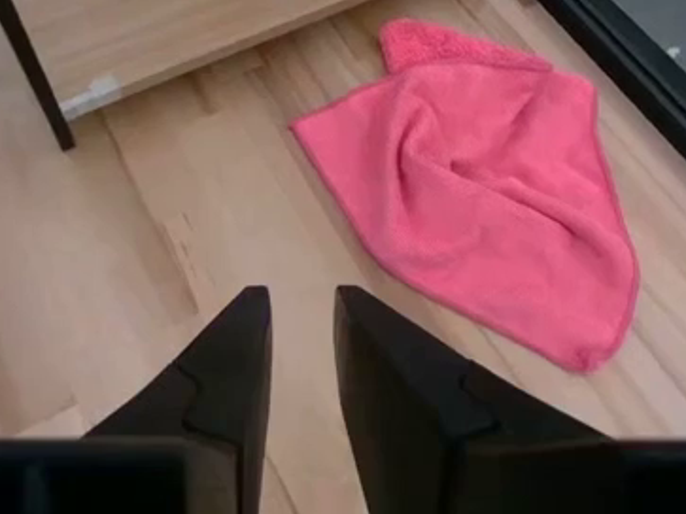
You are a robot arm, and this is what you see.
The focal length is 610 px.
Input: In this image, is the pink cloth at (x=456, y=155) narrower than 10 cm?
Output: no
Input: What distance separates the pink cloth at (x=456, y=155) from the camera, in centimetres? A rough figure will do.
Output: Maybe 44 cm.
